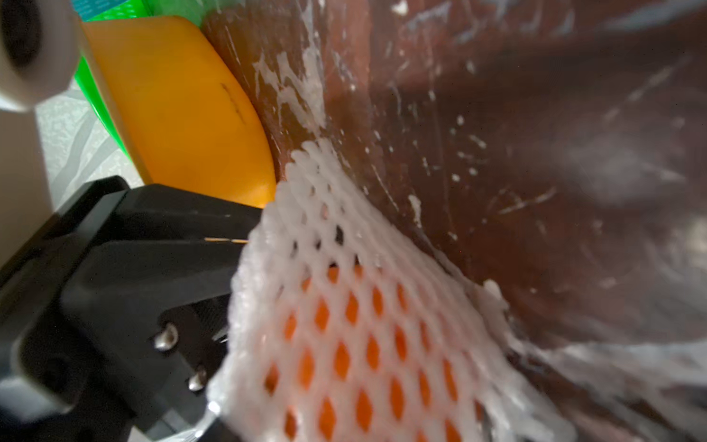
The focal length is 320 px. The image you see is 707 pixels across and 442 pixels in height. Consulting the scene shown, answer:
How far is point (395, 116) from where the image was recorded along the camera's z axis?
0.278ft

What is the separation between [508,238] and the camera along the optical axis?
0.227ft

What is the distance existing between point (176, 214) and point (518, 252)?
0.361 ft

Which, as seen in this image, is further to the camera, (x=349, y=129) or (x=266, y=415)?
(x=349, y=129)

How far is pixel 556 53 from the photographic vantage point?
0.150 feet

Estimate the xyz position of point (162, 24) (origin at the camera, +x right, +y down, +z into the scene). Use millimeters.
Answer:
(-116, -111, 196)

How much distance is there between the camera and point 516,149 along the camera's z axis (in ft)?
0.191

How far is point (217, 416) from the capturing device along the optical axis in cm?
8.2

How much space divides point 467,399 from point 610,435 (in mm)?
30

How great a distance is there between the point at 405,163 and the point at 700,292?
0.206 ft

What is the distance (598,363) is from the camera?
2.49 inches

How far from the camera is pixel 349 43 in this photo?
0.088m

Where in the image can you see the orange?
(345, 356)

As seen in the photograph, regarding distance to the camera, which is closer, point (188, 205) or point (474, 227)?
point (474, 227)

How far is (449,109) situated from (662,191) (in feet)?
0.128

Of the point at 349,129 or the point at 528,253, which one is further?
the point at 349,129

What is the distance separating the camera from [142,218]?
0.115 meters

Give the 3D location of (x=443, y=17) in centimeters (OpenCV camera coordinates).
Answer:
(1.7, -3.7, 5.9)
